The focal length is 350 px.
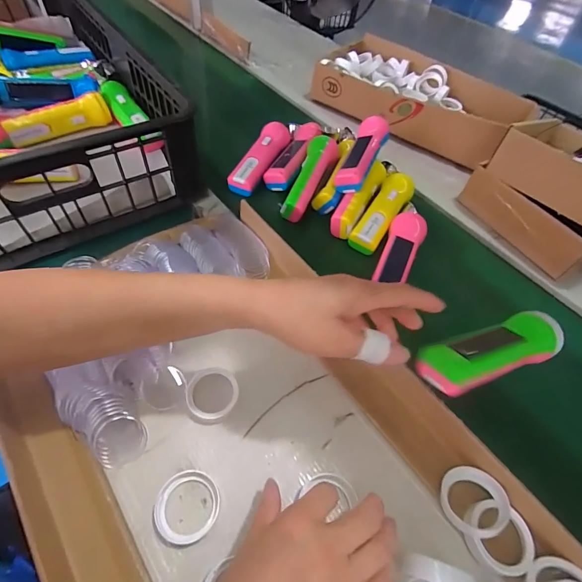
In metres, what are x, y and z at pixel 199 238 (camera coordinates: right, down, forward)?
(-0.122, -0.071, 0.469)

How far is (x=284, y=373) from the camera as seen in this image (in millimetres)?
390

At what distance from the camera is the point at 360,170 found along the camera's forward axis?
516mm

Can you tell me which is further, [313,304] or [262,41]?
[262,41]

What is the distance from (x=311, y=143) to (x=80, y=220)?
0.365 m

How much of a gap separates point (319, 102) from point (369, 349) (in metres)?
0.675

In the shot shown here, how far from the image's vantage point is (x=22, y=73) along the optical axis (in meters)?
0.610

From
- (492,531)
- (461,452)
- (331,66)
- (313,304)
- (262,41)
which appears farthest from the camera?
(262,41)

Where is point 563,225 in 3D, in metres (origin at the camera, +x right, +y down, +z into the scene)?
(0.379, -0.091, 0.488)

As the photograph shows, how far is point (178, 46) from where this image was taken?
105.6 centimetres

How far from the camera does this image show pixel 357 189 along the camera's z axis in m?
0.538

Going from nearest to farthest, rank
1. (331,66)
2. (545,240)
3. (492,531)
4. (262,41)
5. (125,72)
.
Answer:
1. (492,531)
2. (545,240)
3. (125,72)
4. (331,66)
5. (262,41)

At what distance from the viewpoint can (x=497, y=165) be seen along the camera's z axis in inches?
20.91

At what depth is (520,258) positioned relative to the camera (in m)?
0.528

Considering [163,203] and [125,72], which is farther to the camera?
[125,72]

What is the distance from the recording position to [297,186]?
1.722ft

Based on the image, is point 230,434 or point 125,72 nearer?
point 230,434

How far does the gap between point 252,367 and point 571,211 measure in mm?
481

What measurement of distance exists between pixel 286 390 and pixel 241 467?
86mm

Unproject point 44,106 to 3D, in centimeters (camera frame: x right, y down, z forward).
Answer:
(-38.8, -29.0, 55.3)

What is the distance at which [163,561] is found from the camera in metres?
0.294

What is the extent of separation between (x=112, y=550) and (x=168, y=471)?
0.234 feet

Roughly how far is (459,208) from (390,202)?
146 mm
